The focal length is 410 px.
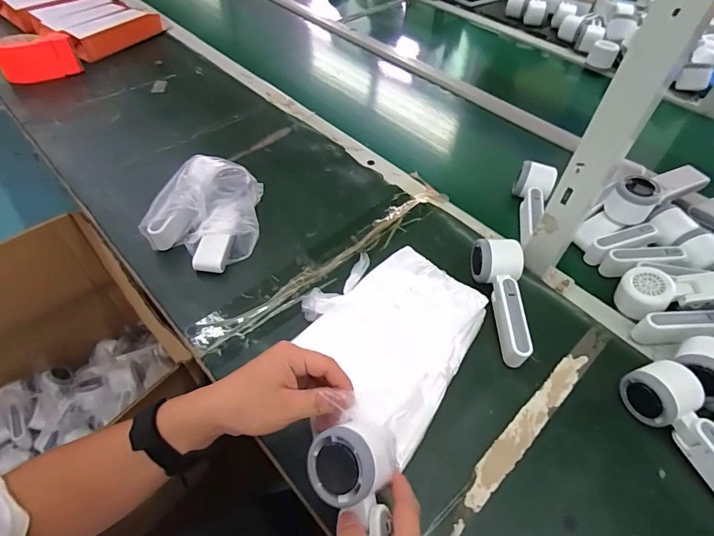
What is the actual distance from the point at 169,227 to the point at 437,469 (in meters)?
0.460

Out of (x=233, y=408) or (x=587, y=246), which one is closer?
(x=233, y=408)

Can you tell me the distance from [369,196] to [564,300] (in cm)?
32.5

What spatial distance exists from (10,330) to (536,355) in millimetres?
973

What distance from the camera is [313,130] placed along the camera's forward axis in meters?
0.777

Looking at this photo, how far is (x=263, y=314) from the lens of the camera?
528mm

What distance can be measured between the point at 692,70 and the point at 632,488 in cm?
91.4

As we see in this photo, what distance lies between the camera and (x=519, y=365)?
0.487 metres

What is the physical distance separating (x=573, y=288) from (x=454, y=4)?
1.054m

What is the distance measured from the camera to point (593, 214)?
63.7 cm

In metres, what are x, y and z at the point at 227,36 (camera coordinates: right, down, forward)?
(-0.477, -0.852, 1.521)

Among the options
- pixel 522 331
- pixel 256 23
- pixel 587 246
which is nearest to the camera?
pixel 522 331

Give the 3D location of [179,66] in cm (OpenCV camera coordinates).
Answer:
(-39.7, -44.9, 92.3)

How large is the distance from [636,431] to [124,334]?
104.0cm

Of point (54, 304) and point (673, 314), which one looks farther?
point (54, 304)

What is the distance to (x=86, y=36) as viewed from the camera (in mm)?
894

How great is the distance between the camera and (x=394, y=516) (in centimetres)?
32.1

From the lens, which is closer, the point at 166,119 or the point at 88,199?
the point at 88,199

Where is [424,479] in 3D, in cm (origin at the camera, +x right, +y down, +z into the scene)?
(6.8, 21.4, 41.8)

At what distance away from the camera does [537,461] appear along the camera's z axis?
43.1 centimetres

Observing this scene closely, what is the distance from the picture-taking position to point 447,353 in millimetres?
462

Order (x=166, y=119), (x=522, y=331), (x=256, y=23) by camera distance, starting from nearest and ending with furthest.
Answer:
(x=522, y=331) < (x=166, y=119) < (x=256, y=23)

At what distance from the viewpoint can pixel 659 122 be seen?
0.971 meters
